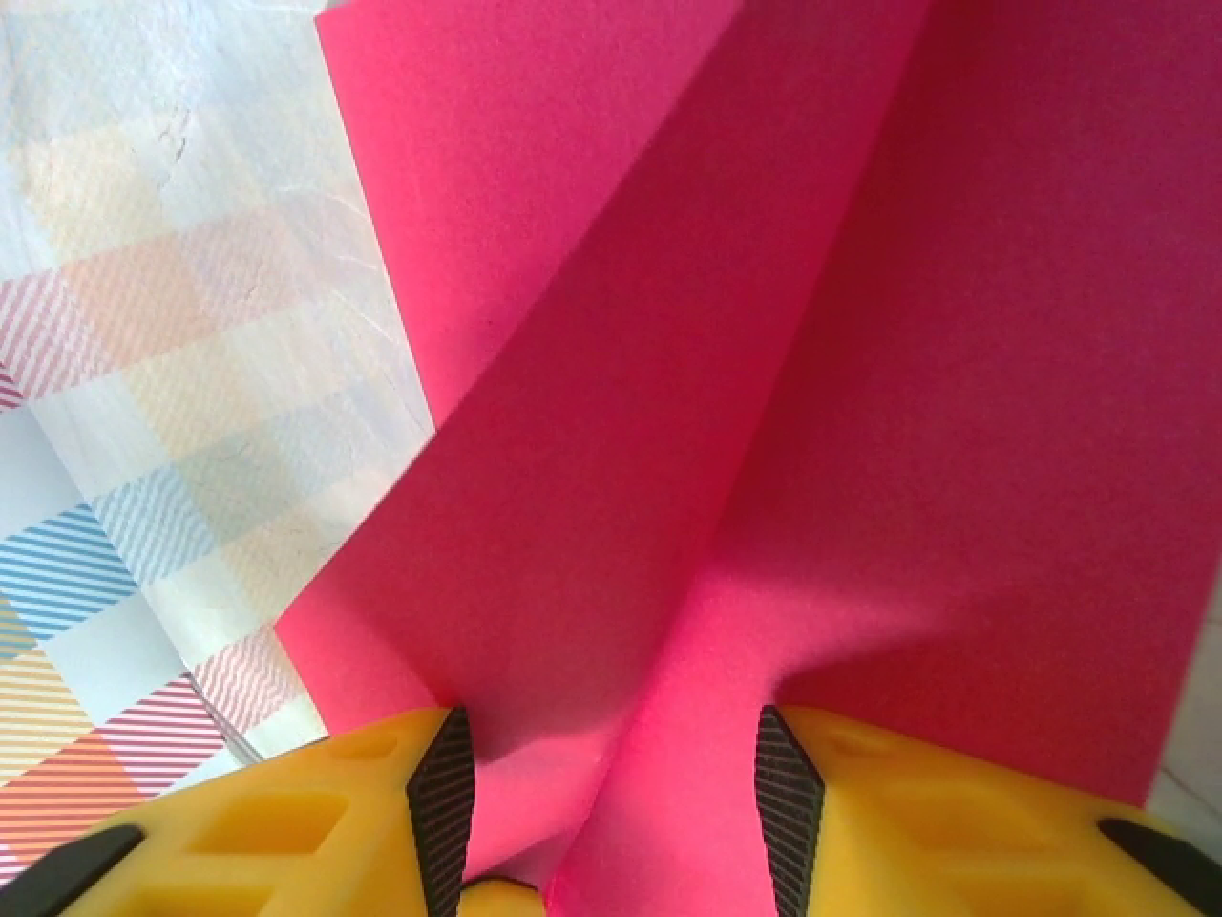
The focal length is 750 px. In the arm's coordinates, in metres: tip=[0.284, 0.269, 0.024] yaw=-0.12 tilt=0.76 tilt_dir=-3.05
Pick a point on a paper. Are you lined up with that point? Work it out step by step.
Paper: pixel (961, 554)
Going straight down, the gripper lands at: (638, 720)
Gap right in the image ≈ 0.028 m
Gap up in the image ≈ 0.039 m
Image right, in the arm's axes = (cos(yaw), sin(yaw)) = (cos(-0.12), sin(-0.12)) = (0.993, -0.120)
Image up, in the arm's axes = (-sin(yaw), cos(yaw)) = (0.120, 0.993)
Move = gap right × image right + gap up × image up = 0.028 × (0.993, -0.120) + 0.039 × (0.120, 0.993) = (0.032, 0.035) m
Goal = tip + move = (0.284, 0.269) + (0.032, 0.035) = (0.316, 0.304) m
Length of the move = √(0.032² + 0.035²) = 0.047 m
Lined up (within 0.02 m)? 0.047 ≥ 0.02, so no
